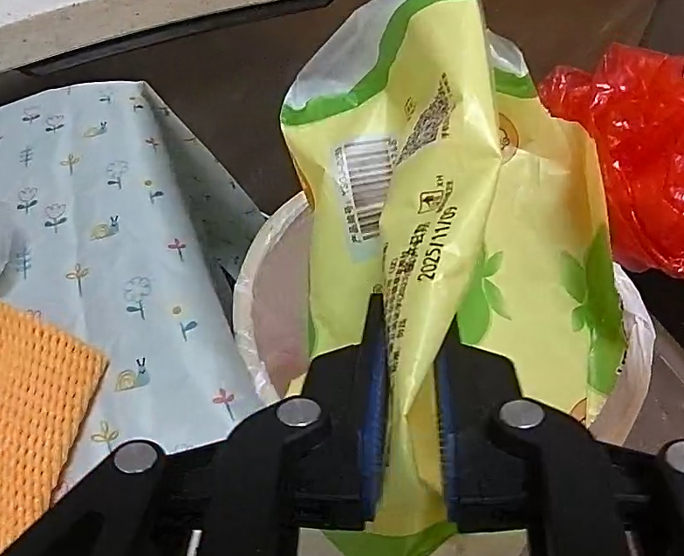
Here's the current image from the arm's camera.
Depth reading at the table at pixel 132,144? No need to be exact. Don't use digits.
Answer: Thirty-four centimetres.
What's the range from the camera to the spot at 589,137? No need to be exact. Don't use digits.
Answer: Fifteen centimetres.
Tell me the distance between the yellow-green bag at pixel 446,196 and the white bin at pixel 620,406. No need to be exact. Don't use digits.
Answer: Twenty-four centimetres.
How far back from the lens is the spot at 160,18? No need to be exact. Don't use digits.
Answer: Thirty-eight centimetres.
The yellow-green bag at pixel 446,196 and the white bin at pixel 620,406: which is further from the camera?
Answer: The white bin.
